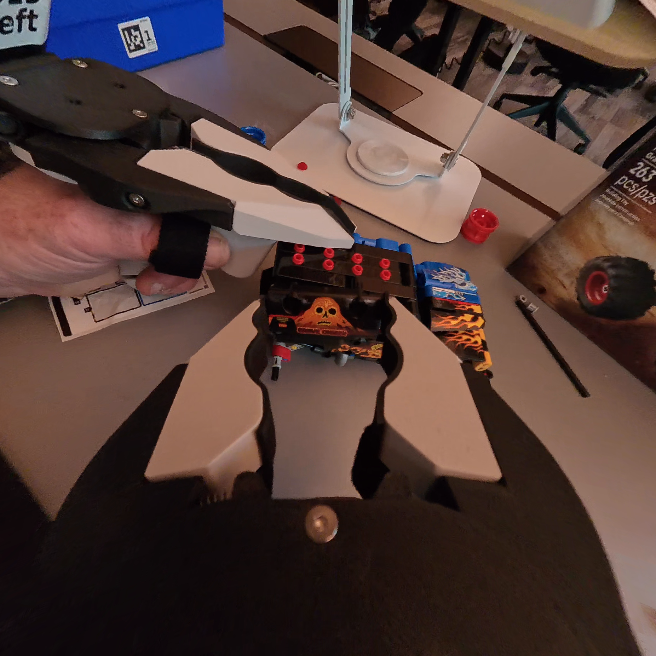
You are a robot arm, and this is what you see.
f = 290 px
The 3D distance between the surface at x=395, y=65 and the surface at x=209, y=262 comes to 0.542 metres.
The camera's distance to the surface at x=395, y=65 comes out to 0.469 metres.
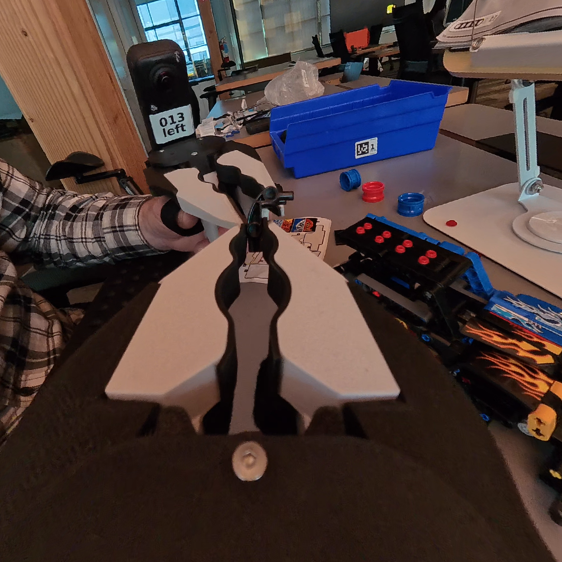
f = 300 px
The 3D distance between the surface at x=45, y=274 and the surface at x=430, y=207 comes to 0.636 metres.
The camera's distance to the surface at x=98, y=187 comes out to 0.687 metres.
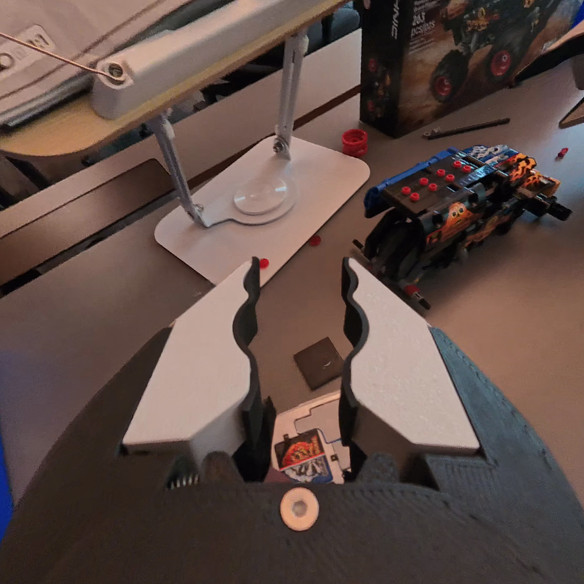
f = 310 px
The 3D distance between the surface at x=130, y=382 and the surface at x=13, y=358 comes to 0.321 metres.
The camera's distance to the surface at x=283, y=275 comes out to 0.299 metres.
